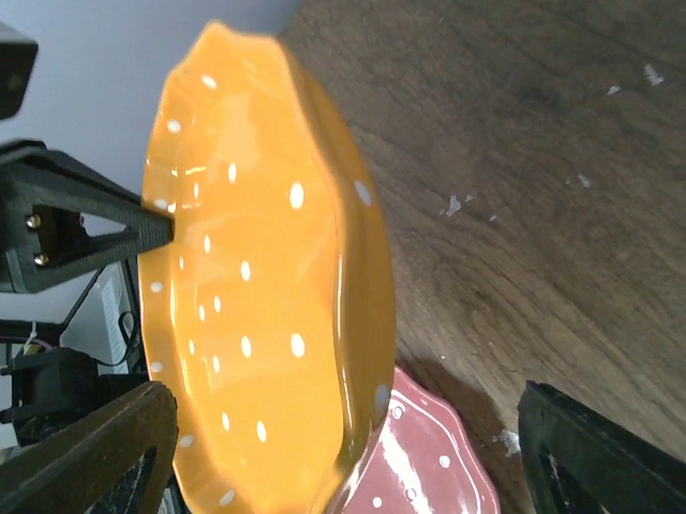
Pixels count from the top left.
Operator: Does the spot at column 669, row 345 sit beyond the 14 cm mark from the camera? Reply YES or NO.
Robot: YES
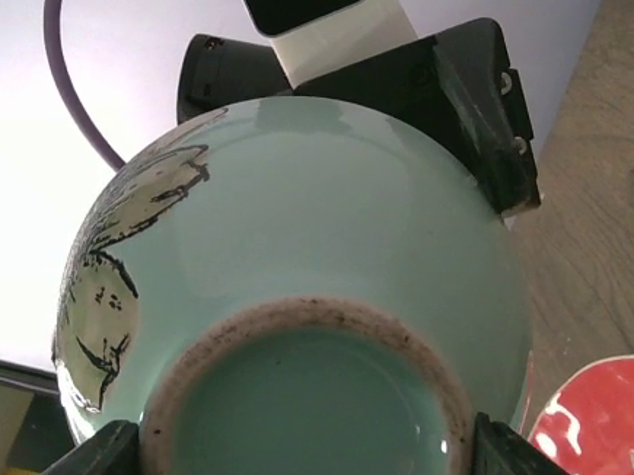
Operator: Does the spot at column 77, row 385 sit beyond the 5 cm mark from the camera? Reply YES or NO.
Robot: YES
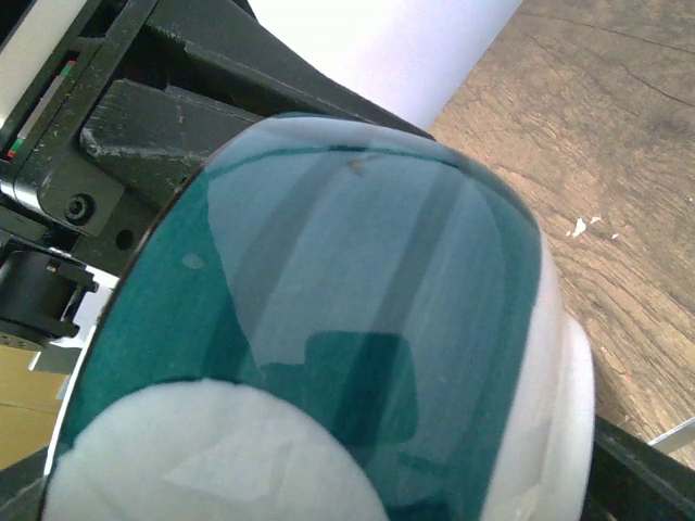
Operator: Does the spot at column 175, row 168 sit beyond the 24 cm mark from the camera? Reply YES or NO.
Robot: NO
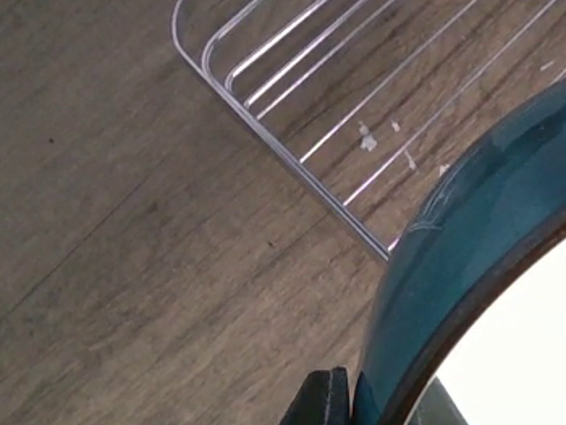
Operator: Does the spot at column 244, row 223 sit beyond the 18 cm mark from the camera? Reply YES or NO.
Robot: YES
